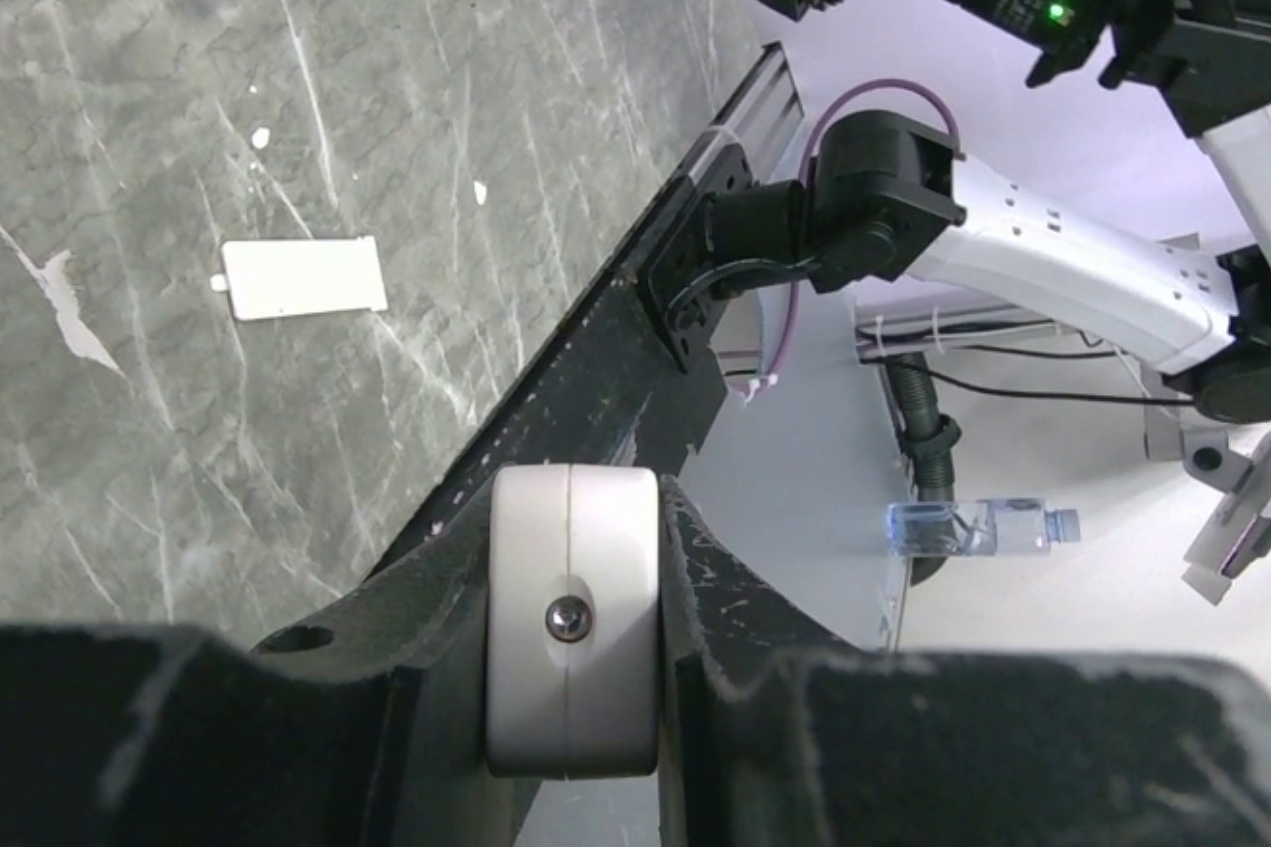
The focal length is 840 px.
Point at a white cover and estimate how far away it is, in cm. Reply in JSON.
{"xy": [303, 278], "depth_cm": 27.0}
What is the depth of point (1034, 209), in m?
0.459
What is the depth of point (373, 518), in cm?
28.7
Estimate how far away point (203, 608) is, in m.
0.231
